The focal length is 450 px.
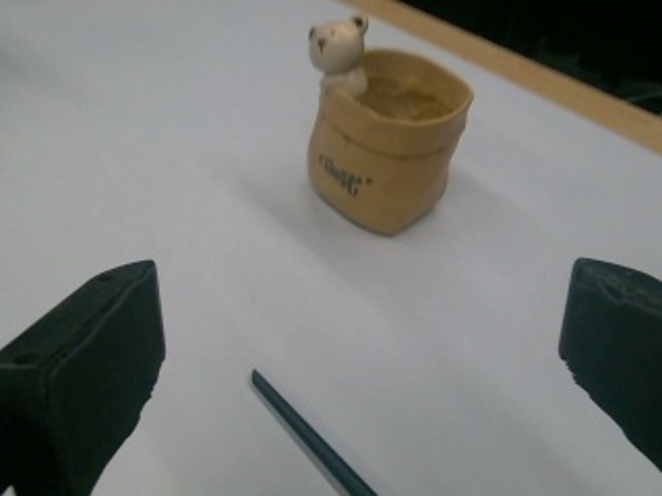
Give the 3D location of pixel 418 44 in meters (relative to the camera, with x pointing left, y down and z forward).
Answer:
(-0.087, -0.203, 0.449)

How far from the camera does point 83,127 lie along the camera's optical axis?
32.1cm

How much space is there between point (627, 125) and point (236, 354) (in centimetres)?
39.9

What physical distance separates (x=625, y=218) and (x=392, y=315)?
0.590ft

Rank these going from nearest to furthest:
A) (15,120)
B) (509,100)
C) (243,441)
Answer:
(243,441), (15,120), (509,100)

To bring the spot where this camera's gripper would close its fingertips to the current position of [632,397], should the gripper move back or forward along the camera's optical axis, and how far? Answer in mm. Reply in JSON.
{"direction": "back", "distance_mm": 38}

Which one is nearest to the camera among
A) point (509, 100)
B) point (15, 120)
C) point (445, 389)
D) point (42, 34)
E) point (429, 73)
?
point (445, 389)

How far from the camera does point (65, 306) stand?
0.072 m

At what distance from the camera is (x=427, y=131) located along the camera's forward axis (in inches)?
8.33

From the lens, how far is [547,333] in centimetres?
23.0

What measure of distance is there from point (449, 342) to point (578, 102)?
1.072 ft

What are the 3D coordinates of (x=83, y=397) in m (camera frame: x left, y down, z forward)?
(0.036, 0.022, 0.064)

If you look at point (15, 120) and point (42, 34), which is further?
point (42, 34)

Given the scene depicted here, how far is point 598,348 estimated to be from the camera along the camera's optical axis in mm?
81

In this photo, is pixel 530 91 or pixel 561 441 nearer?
pixel 561 441

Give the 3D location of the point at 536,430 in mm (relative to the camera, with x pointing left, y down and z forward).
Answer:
(-89, 79, 195)

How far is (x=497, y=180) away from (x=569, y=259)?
0.074 metres

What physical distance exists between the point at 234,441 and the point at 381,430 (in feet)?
0.201

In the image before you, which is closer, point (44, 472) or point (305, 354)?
point (44, 472)

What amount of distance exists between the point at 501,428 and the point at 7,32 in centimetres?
51.9

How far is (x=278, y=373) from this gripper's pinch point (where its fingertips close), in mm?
109

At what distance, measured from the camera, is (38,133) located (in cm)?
31.2

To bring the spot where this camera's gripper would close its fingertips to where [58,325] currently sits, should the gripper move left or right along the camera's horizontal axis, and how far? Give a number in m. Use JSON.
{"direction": "left", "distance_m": 0.047}

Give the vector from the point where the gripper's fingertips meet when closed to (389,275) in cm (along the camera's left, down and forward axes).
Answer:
(-2.6, 0.9, 13.5)

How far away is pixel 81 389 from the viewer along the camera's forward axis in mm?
63

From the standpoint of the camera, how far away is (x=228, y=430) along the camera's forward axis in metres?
0.186

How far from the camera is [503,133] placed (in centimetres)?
35.1
